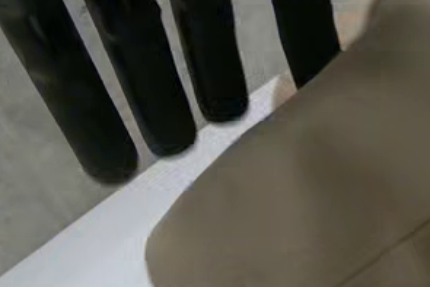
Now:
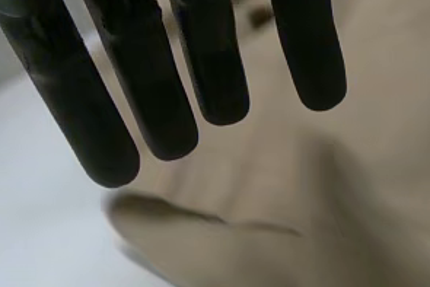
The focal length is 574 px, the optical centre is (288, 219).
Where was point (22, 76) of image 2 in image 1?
out of view
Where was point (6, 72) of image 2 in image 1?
out of view
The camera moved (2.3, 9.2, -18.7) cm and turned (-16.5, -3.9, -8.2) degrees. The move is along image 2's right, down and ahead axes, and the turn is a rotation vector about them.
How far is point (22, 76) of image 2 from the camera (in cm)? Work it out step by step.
Same point in image 1: out of view, so can't triangulate
Depth by eye ≈ 70.1 cm
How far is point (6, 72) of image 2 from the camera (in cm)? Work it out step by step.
Same point in image 1: out of view, so can't triangulate
Depth by eye ≈ 69.1 cm
